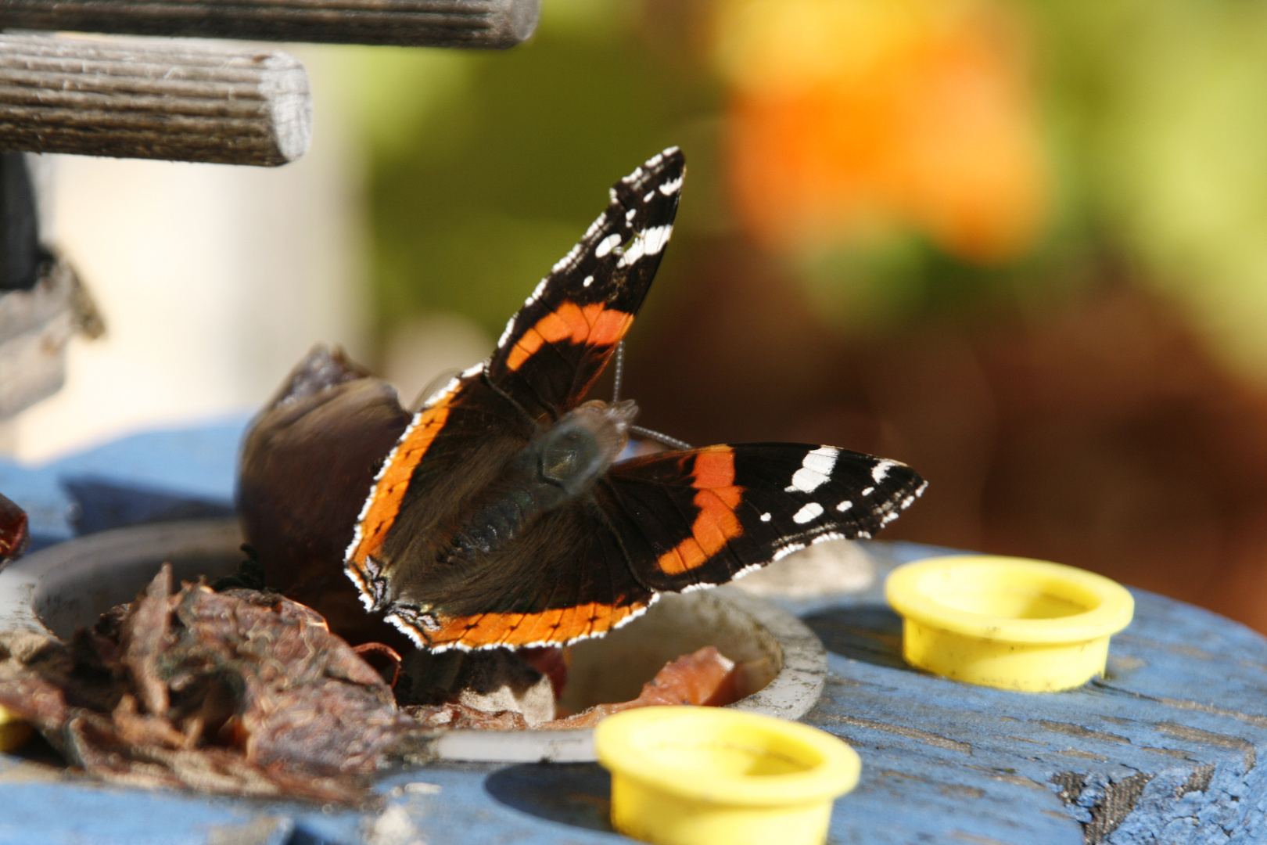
How long would the yellow plastic cap seen at (1006, 621) be if I held it up to a ruler?
23 millimeters

I want to know how far the yellow plastic cap seen at (1006, 621) is from the camera.
(A) 170 millimeters
(B) 345 millimeters
(C) 242 millimeters
(A) 170 millimeters

